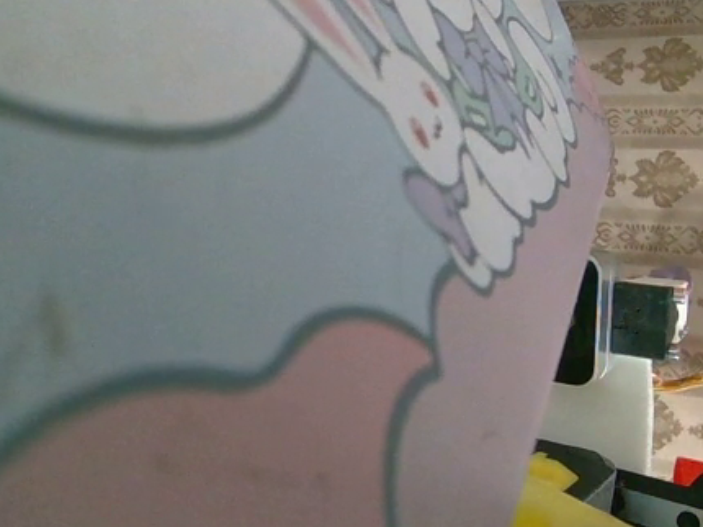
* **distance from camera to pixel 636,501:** 183 mm
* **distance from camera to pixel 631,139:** 756 mm
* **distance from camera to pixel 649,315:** 196 mm
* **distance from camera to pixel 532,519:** 71 mm
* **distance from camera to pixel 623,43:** 773 mm
